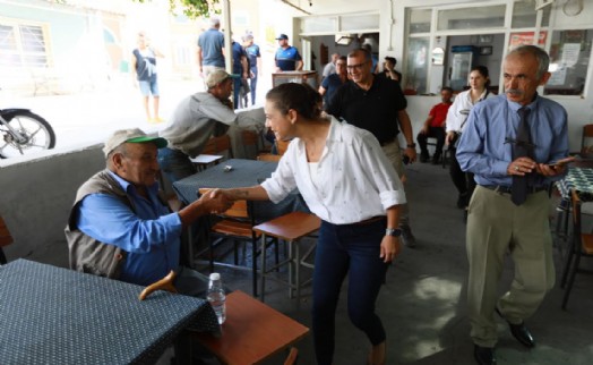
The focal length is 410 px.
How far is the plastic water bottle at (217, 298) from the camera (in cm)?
173.3
